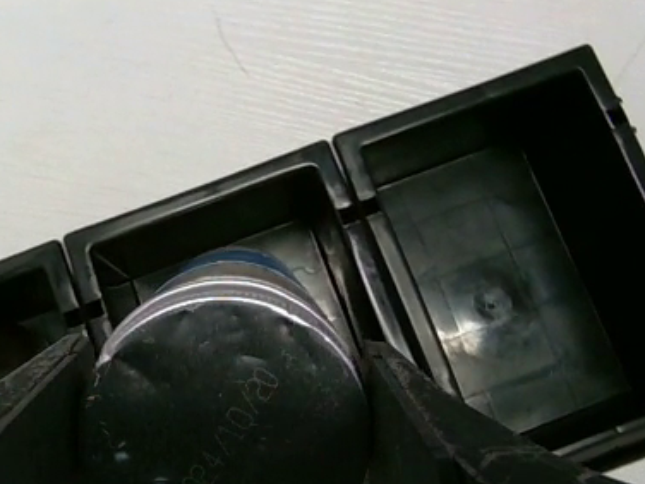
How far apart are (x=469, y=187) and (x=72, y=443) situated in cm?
28.0

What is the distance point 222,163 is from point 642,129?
22.7cm

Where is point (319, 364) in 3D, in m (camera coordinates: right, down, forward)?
(-0.001, 0.023, 0.127)

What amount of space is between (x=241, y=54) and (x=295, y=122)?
5.1 centimetres

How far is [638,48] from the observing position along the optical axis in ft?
1.290

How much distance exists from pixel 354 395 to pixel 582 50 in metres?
0.234

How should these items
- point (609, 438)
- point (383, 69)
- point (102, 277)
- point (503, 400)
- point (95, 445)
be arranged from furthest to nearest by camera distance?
point (383, 69)
point (503, 400)
point (609, 438)
point (102, 277)
point (95, 445)

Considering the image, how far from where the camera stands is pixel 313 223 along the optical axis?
1.124 feet

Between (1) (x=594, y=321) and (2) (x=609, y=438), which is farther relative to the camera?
(1) (x=594, y=321)

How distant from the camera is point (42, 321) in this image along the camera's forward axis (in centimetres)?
33.2

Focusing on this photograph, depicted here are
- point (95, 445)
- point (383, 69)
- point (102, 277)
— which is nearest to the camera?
point (95, 445)

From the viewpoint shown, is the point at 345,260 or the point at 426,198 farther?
the point at 426,198

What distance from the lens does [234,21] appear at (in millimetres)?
385

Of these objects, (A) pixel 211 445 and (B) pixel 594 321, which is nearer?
(A) pixel 211 445

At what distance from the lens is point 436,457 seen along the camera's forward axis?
0.090 m

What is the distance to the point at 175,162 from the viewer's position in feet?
1.197

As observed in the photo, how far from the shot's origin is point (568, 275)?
1.179ft

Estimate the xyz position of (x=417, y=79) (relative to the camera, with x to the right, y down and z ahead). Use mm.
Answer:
(51, -89, 382)

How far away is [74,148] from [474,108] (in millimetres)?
211

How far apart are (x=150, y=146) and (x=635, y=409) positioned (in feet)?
0.910

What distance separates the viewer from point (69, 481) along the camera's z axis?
124mm

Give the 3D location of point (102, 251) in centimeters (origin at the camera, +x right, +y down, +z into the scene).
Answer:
(-9.4, 0.4, 28.0)

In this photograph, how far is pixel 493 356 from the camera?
34.9 centimetres
